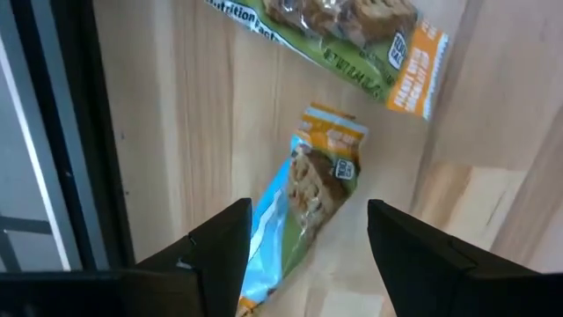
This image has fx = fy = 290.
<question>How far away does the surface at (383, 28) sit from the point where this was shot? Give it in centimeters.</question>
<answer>8.6 centimeters.</answer>
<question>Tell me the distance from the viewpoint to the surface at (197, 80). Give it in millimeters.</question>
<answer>115 millimeters.</answer>
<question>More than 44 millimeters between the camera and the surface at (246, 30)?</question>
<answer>Yes.</answer>
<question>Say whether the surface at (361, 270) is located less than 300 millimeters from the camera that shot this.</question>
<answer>Yes.</answer>
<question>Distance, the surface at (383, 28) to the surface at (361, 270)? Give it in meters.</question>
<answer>0.119 meters.</answer>
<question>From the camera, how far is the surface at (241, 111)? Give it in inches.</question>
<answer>4.7 inches.</answer>
